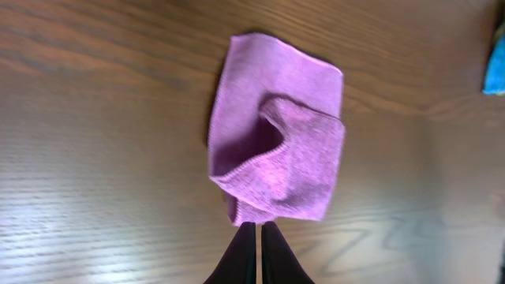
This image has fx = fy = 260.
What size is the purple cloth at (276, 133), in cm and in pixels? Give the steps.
True size ≈ 17.9 cm
Opposite edges: (260, 222), (292, 47)
Size in pixels = √((292 - 260)² + (222 - 47)²) = 178 px
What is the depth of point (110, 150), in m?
0.206
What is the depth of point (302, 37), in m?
0.282
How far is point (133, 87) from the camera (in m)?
0.207
